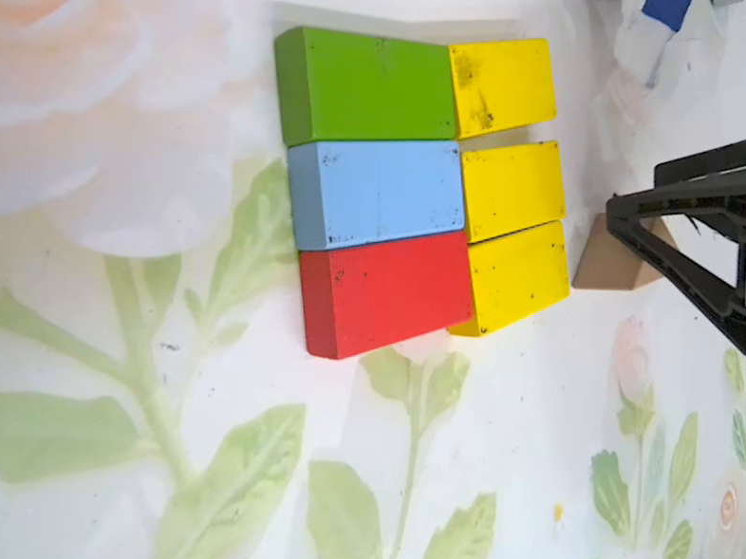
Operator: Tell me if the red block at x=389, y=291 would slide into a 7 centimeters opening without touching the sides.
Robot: yes
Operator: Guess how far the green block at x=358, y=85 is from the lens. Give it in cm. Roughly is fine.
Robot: The depth is 19 centimeters.
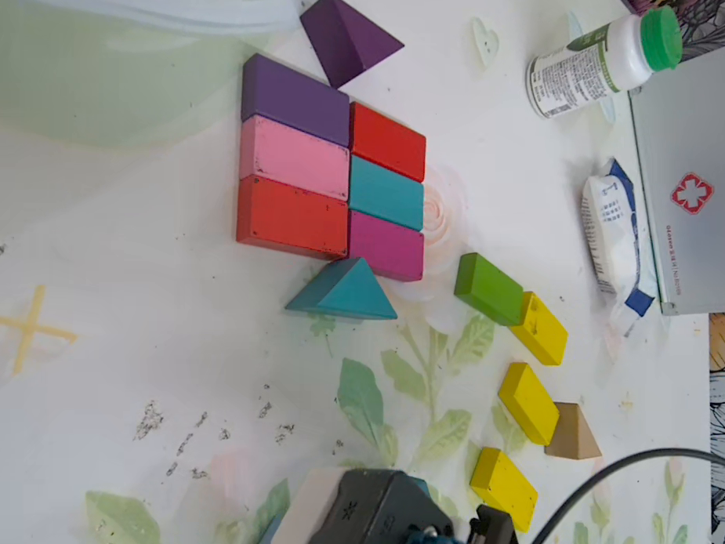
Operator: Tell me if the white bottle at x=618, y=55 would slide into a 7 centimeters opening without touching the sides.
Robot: yes
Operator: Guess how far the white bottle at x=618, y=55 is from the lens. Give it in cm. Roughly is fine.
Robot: The depth is 39 centimeters.
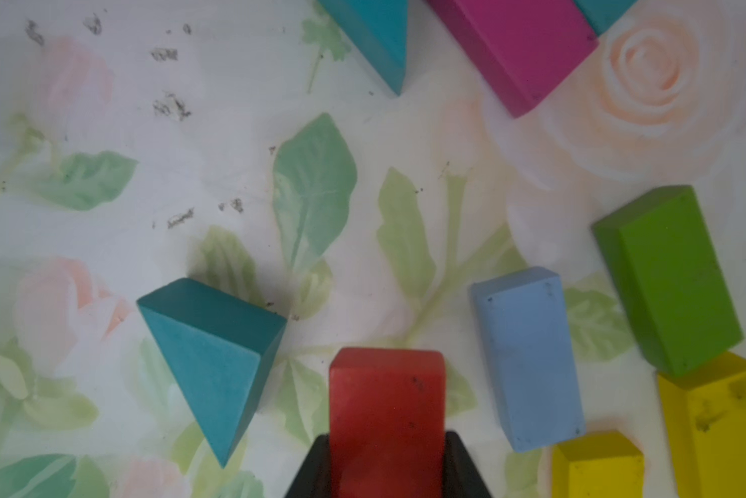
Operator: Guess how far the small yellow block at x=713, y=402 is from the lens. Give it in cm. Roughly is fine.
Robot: The depth is 13 centimeters.
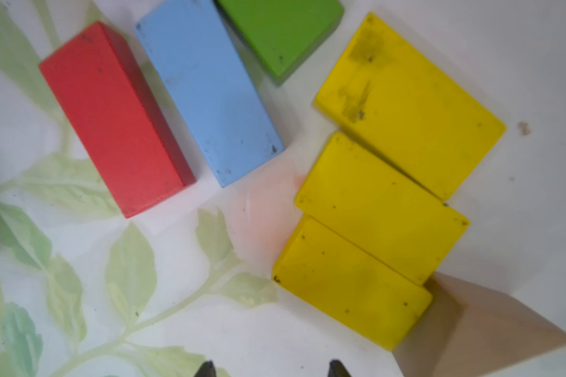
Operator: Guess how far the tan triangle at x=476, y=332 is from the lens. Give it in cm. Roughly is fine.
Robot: The depth is 10 centimeters.
